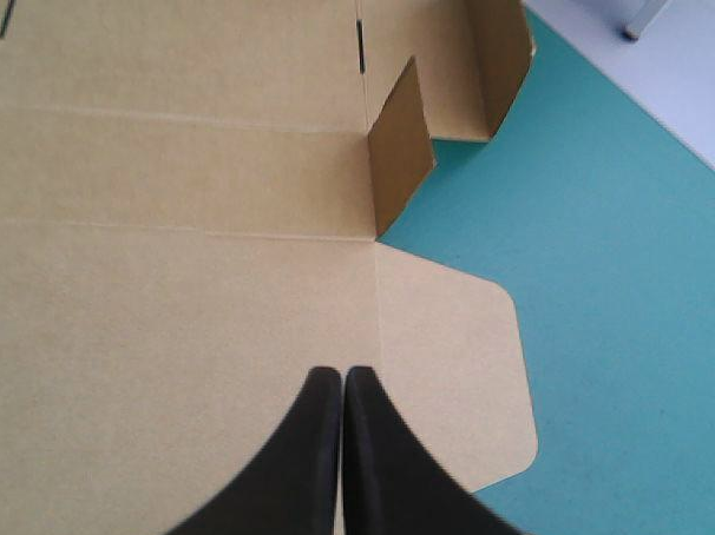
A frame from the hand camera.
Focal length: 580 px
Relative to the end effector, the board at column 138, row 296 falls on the left.
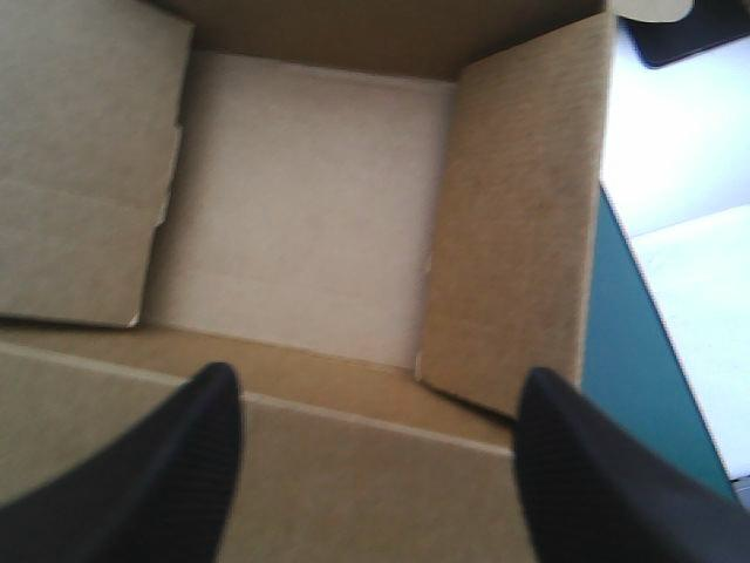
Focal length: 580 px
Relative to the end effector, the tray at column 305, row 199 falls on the left.
